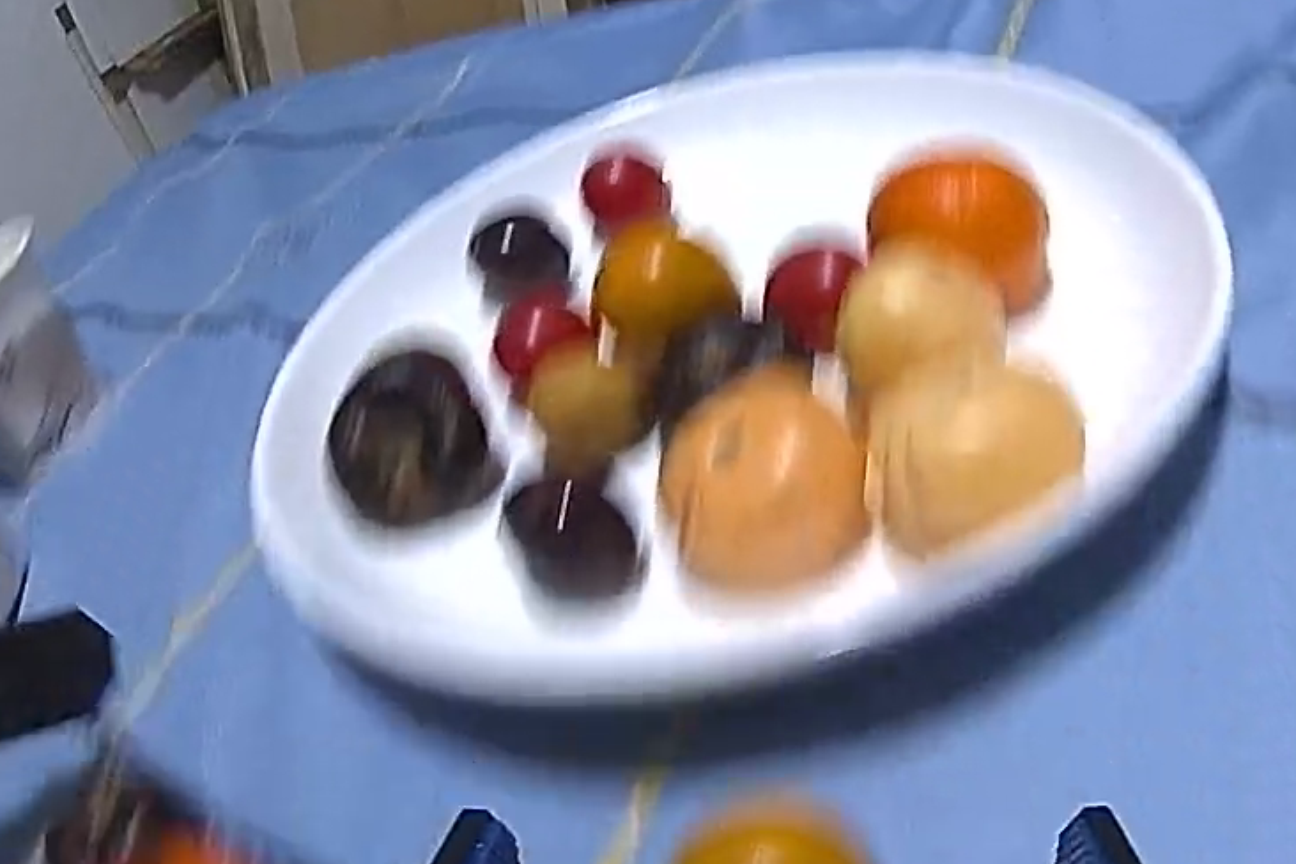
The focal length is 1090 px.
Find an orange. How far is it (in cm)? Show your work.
Location: (965, 206)
Edges: (884, 180), (1045, 254)
Apparent size = √((1045 - 884)² + (254 - 180)²) = 177 px
True size ≈ 4.4 cm
Distance from the camera = focal length × true size / apparent size = 1090 × 4.4 / 177 = 27.1 cm
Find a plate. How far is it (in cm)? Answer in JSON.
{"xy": [779, 149], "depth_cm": 34.7}
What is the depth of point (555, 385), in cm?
25.5
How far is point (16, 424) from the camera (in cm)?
33.7
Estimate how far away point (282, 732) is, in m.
0.242
